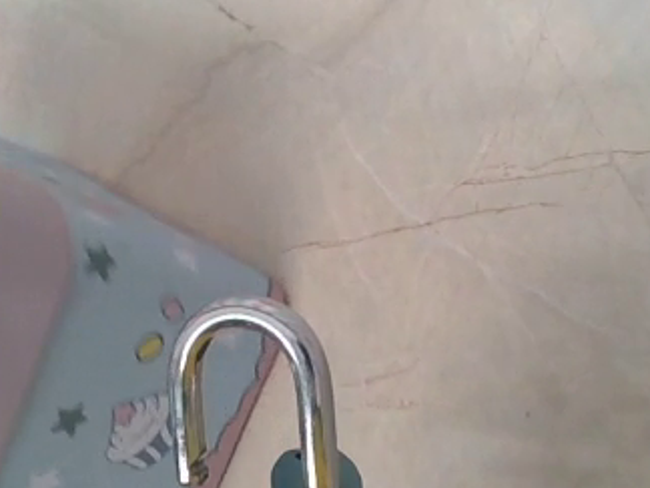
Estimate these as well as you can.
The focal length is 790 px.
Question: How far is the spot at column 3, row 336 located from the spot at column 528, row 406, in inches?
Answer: approximately 3.6 in

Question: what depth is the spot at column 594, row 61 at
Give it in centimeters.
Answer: approximately 14.9 cm

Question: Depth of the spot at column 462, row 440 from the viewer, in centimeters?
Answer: approximately 14.5 cm

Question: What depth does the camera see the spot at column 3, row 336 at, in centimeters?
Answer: approximately 12.4 cm

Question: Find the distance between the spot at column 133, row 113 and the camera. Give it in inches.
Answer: approximately 9.2 in

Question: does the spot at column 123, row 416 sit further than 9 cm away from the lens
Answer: yes

